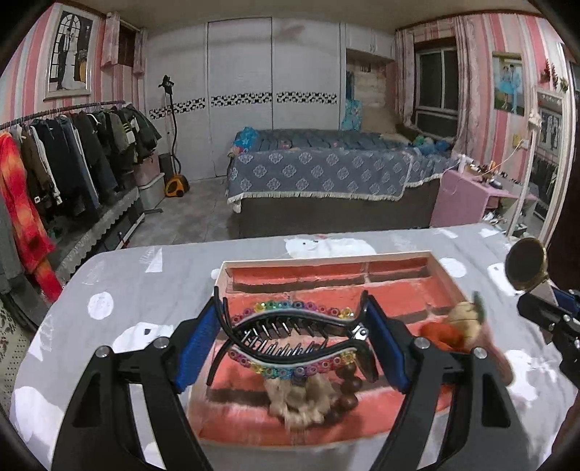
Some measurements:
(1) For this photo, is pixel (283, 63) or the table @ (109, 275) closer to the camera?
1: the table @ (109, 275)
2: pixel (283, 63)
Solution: 1
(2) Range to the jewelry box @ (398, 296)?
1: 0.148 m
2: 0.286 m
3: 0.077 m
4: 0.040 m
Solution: 2
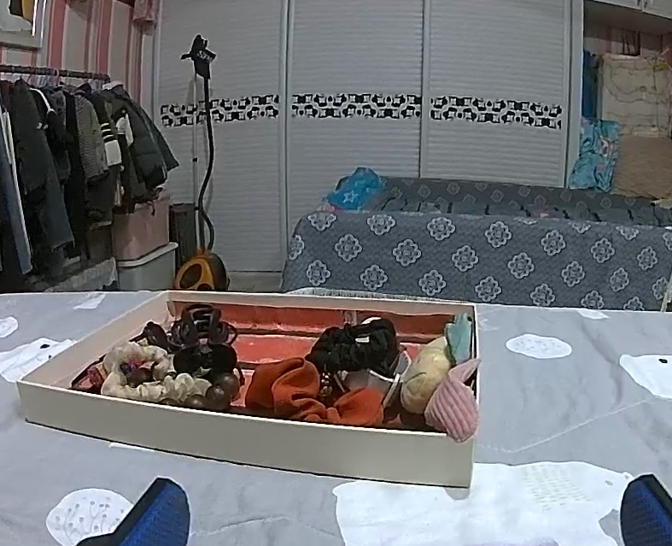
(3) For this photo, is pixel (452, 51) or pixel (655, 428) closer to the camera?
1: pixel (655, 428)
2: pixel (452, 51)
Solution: 1
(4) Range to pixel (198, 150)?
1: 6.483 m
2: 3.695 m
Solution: 2
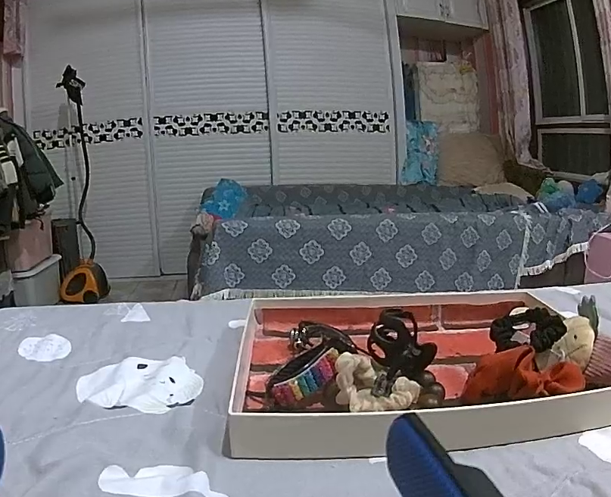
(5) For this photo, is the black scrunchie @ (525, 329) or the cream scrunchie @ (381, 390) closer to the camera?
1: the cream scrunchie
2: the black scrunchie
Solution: 1
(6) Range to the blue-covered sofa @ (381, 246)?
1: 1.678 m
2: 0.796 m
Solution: 1
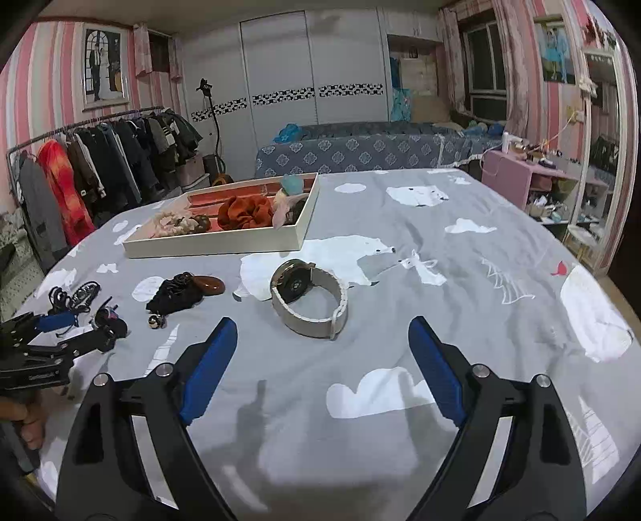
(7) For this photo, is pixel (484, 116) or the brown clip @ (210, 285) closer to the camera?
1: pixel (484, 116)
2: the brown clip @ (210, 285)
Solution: 2
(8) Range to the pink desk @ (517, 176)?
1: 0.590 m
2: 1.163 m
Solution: 2
